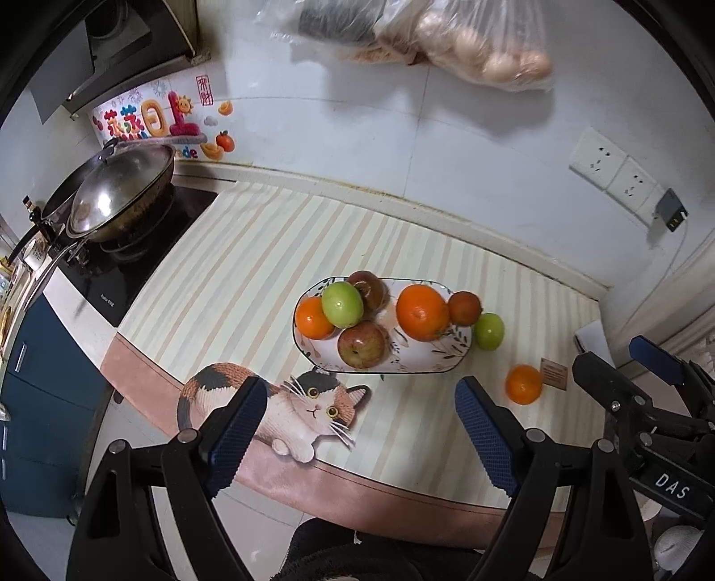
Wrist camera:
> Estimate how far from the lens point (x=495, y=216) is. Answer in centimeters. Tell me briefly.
Roughly 47.3 cm from the viewpoint.
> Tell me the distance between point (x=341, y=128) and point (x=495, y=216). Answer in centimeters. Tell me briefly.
Roughly 33.8 cm in a straight line.
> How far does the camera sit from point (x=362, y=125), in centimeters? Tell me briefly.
41.3 cm, roughly.
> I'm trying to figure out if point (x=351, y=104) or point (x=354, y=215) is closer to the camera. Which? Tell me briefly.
Closer: point (x=351, y=104)
